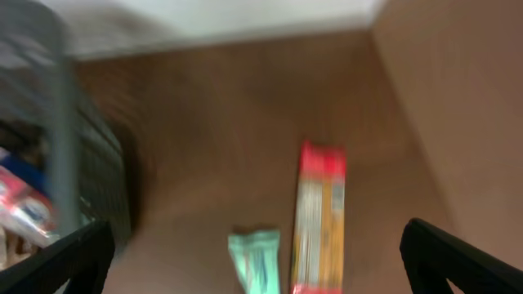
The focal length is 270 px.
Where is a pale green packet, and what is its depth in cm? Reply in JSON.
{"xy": [253, 248], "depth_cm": 42.1}
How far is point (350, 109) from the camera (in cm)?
55.9
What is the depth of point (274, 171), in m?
0.502
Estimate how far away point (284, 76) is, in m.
0.570
